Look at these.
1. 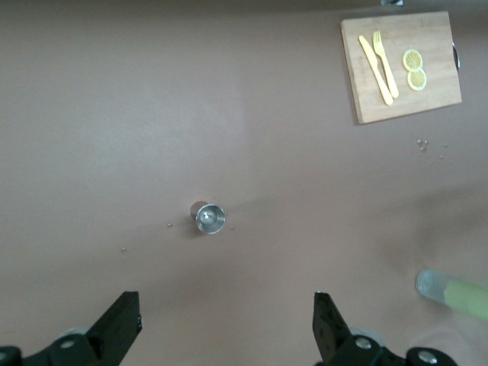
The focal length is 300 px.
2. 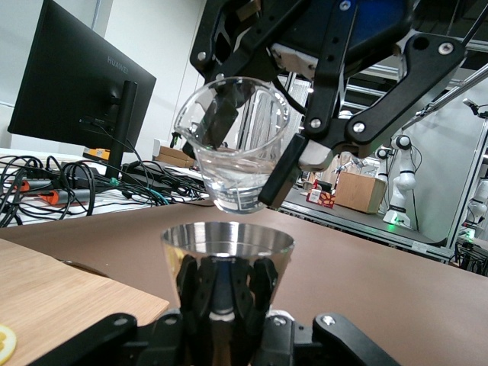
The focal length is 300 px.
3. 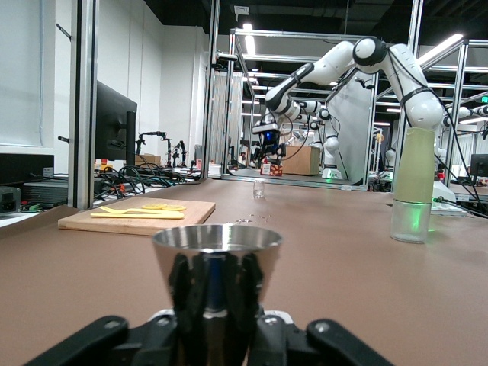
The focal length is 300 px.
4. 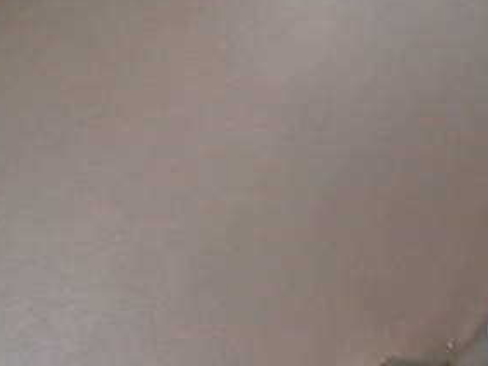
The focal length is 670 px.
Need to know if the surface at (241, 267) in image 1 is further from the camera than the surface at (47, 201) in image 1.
yes
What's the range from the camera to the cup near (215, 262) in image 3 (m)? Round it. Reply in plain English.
The camera is separated from the cup near (215, 262) in image 3 by 0.09 m.
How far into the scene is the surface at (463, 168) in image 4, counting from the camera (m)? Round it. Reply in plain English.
The camera sees the surface at (463, 168) in image 4 at a depth of 0.46 m.
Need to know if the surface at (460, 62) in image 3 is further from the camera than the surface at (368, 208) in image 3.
yes
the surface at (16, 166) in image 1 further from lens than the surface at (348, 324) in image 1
no
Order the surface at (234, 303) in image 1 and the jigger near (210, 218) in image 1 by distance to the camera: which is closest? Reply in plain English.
Comparing how far the surface at (234, 303) in image 1 and the jigger near (210, 218) in image 1 are from the camera, the nearer is the jigger near (210, 218) in image 1.
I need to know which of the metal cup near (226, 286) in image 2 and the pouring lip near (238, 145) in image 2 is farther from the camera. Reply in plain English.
Of the metal cup near (226, 286) in image 2 and the pouring lip near (238, 145) in image 2, the one sitting further away is the pouring lip.
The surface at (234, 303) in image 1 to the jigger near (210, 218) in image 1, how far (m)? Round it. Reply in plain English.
As the crow flies, the surface at (234, 303) in image 1 to the jigger near (210, 218) in image 1 is 0.23 m.
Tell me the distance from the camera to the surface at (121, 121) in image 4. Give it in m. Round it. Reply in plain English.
The distance from the camera to the surface at (121, 121) in image 4 is 0.40 m.
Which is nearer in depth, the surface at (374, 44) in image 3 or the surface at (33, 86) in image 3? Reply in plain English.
Measured from the camera, the closer of the surface at (374, 44) in image 3 and the surface at (33, 86) in image 3 is the surface at (374, 44) in image 3.
